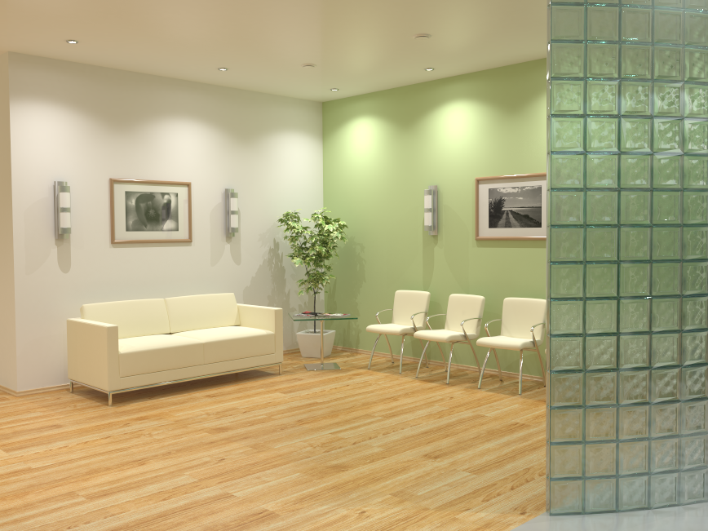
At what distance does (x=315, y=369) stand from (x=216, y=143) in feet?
9.57

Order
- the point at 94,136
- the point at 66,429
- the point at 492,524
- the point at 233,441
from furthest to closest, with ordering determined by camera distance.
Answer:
the point at 94,136 → the point at 66,429 → the point at 233,441 → the point at 492,524

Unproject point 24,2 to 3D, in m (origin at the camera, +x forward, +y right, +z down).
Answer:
(5.48, -2.52, -2.00)

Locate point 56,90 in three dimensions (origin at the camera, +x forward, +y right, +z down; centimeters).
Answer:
(726, -300, -176)

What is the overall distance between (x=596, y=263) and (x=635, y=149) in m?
0.66

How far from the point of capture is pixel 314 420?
6.09 m

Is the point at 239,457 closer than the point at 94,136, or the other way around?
the point at 239,457

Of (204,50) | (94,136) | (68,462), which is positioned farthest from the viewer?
(94,136)

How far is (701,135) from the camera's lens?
4.10m

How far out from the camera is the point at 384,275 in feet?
29.9

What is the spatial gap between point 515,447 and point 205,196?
16.0 ft

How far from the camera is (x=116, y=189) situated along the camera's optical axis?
305 inches

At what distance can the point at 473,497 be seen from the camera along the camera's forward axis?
4.30m

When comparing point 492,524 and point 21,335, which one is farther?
point 21,335

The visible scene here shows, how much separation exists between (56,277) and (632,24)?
19.1 feet

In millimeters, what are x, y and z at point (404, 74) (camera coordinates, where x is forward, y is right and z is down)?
(8146, 574, -2151)

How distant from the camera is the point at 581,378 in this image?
13.1ft

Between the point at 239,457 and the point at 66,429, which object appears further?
the point at 66,429

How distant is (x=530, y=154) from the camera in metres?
7.59

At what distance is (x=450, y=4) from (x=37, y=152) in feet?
14.0

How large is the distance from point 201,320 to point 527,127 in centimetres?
410

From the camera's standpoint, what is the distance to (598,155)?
13.0 feet

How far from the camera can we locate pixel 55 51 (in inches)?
274
